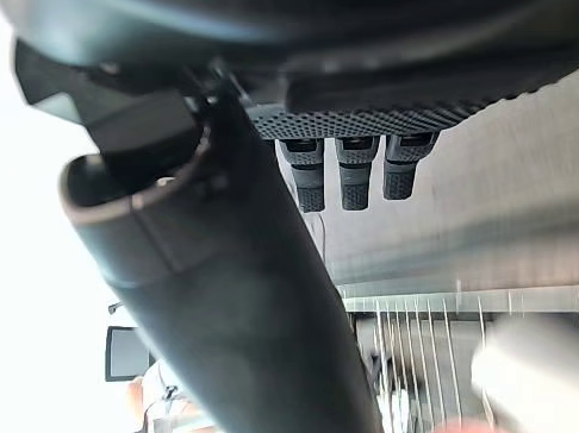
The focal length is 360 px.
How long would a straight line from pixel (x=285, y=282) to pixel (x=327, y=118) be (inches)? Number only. 1.4
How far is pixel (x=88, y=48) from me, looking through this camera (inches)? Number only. 1.9
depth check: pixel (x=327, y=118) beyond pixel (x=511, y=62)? yes
